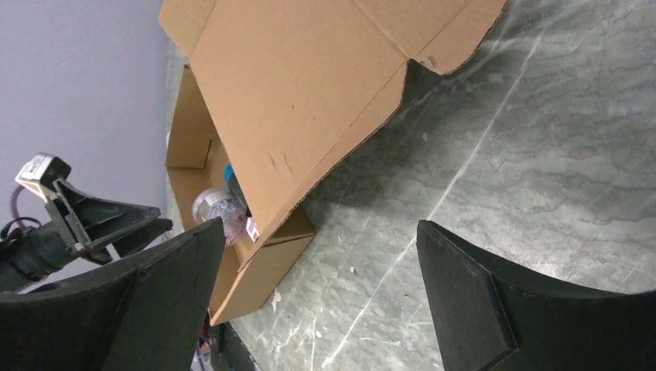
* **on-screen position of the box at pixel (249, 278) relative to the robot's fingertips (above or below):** below
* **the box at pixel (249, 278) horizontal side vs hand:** left
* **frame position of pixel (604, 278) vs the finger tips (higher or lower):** lower
